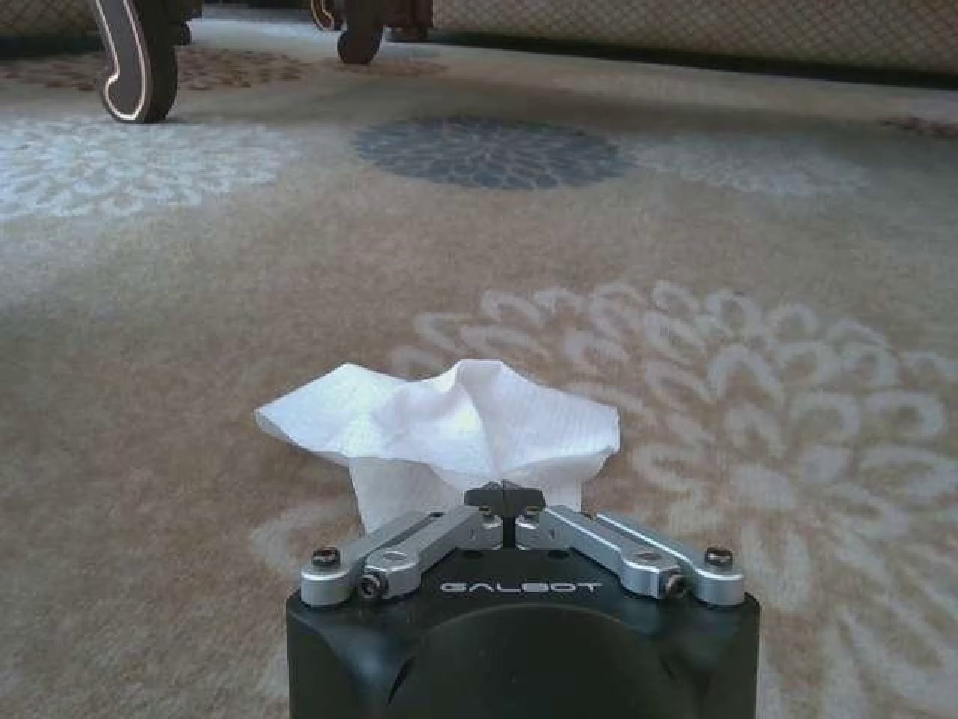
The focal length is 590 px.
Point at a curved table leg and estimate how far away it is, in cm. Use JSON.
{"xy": [135, 68], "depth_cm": 74.9}
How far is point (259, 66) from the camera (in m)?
1.238
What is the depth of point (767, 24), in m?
1.488
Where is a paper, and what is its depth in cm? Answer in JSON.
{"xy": [442, 427], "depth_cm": 26.5}
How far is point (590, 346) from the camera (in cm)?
37.0
